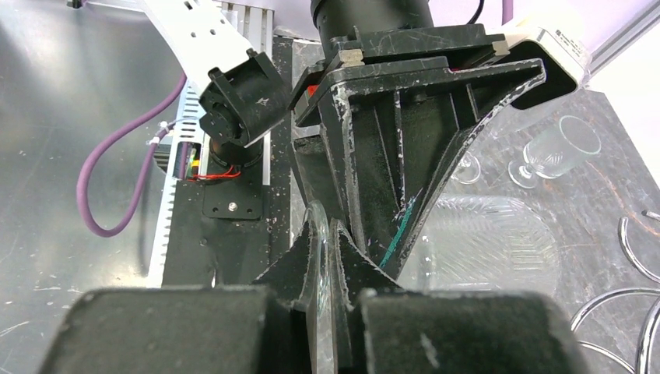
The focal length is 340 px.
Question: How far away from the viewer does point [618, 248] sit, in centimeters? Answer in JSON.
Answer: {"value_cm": 53.9}

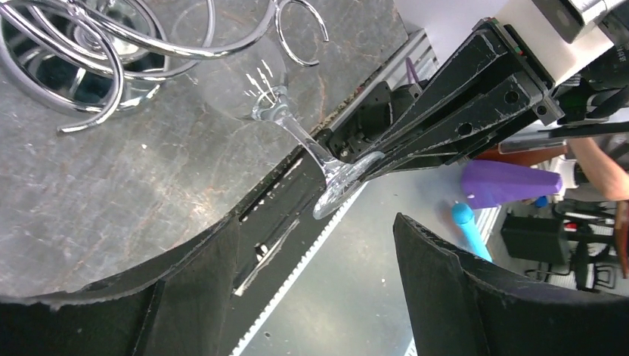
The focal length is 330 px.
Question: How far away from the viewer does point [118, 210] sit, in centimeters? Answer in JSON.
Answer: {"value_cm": 34.8}

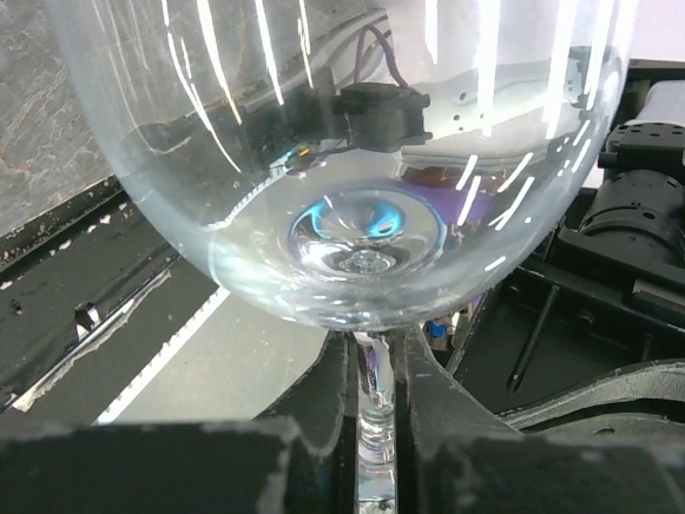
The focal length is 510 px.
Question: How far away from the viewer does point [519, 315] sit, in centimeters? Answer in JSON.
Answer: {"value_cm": 19.8}

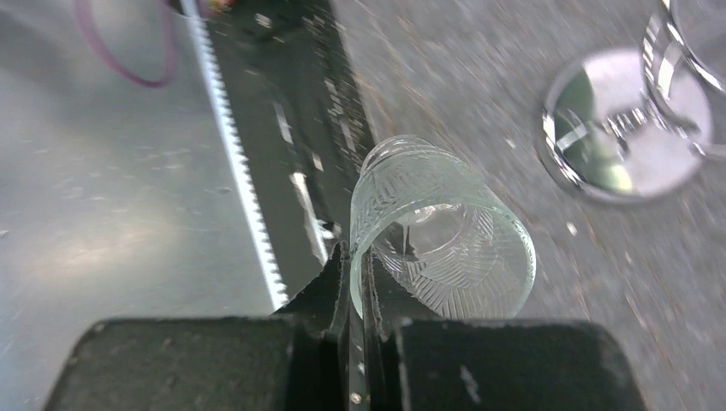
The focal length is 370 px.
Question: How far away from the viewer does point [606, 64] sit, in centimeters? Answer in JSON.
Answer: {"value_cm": 35.1}

